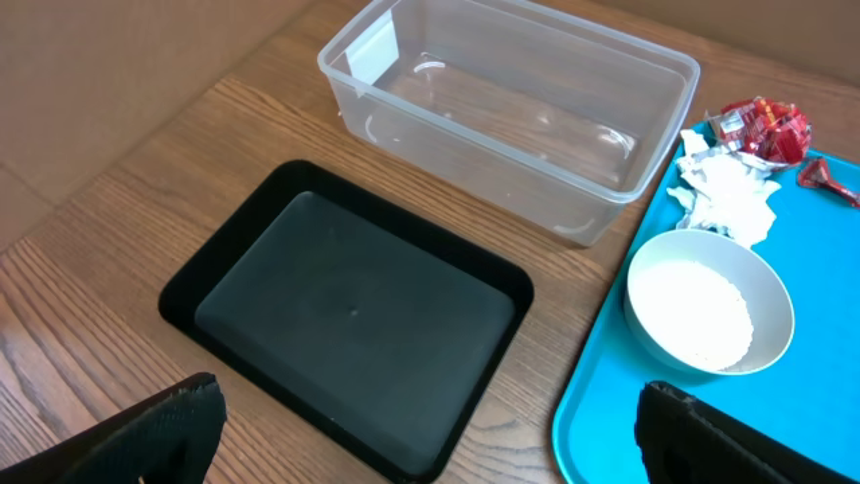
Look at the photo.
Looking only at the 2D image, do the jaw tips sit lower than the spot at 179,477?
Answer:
No.
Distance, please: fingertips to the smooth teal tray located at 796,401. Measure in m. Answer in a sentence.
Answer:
Right now, the smooth teal tray located at 796,401 is 0.386 meters from the gripper tips.
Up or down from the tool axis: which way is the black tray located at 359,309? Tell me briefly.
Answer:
It's down in the gripper's frame.
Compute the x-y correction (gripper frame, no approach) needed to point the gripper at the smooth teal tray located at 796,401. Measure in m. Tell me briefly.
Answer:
Move 0.285 meters to the right and 0.188 meters down.
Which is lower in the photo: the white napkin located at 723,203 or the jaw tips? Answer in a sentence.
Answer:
In the photo, the jaw tips appear lower than the white napkin located at 723,203.
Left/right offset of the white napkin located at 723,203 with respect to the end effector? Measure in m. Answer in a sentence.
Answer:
To line the gripper up with the white napkin located at 723,203, it needs to move 0.264 meters to the right.
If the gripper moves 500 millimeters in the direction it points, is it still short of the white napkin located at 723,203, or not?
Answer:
no
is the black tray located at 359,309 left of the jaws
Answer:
yes
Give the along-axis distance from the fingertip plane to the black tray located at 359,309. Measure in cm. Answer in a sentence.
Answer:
In the gripper's forward direction, the gap from the tips to the black tray located at 359,309 measures 25.3 centimeters.
